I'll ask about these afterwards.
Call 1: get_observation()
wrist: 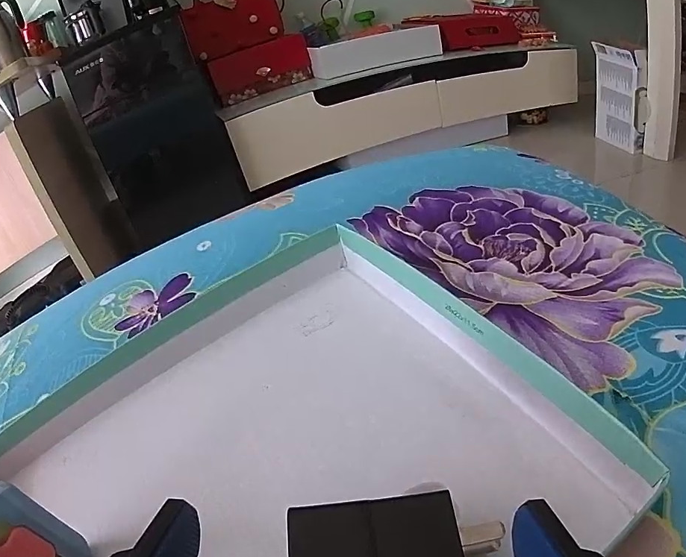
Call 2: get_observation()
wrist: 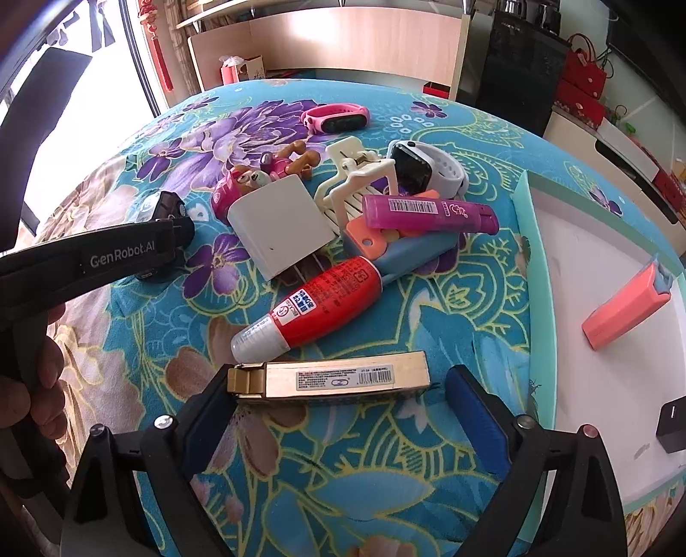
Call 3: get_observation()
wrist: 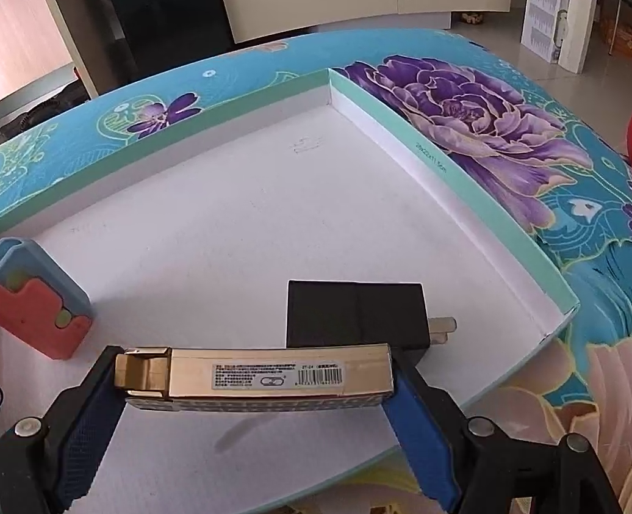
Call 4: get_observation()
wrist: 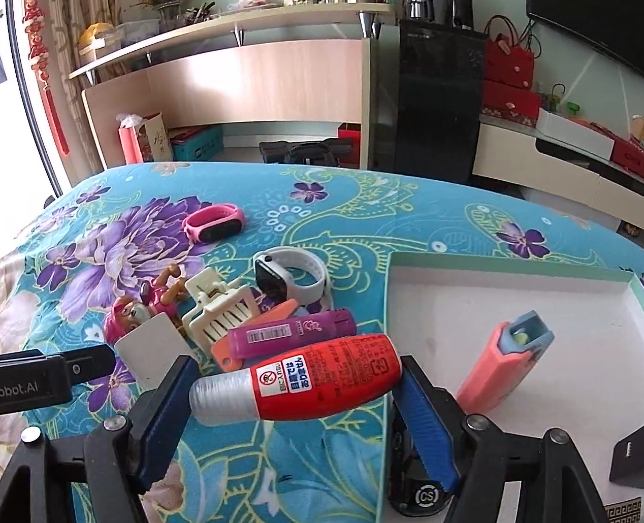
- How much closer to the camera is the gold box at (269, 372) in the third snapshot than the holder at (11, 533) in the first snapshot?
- 0.027m
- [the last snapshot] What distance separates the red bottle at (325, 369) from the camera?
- Approx. 0.099m
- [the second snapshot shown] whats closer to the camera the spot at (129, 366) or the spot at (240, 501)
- The spot at (240, 501)
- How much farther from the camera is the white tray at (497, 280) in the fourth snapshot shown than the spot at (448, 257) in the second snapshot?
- 0.085m
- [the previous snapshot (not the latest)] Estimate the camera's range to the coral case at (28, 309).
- Approx. 0.136m
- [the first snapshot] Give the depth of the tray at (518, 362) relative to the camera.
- Approx. 0.175m
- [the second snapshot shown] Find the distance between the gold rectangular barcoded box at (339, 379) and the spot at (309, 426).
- Approx. 0.028m
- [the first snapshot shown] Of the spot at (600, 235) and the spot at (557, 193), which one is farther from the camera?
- The spot at (557, 193)
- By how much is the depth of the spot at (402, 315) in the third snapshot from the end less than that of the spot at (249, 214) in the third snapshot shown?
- 0.087m
